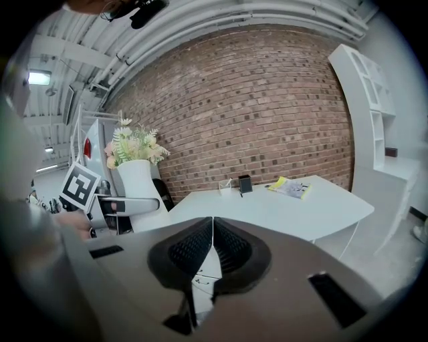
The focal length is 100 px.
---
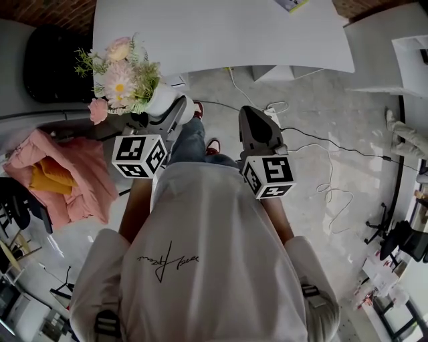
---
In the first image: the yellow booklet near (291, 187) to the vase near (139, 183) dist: 31.5 inches
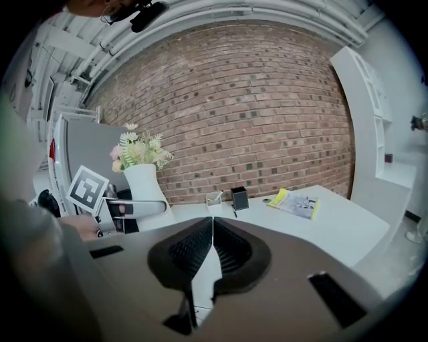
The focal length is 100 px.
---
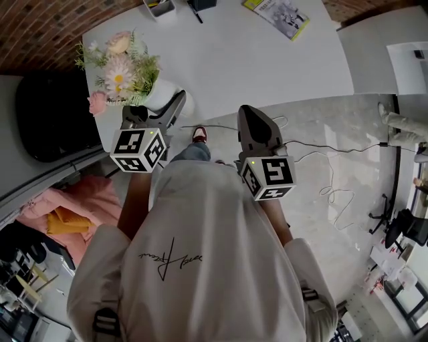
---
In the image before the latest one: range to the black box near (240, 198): 22.4 inches
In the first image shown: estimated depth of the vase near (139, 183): 7.0 inches
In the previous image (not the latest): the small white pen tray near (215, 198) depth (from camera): 27.1 inches
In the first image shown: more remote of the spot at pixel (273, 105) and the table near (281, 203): The spot at pixel (273, 105)
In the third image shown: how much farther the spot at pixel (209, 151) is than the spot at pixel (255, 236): 24.6 inches
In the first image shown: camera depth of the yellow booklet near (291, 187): 23.4 inches
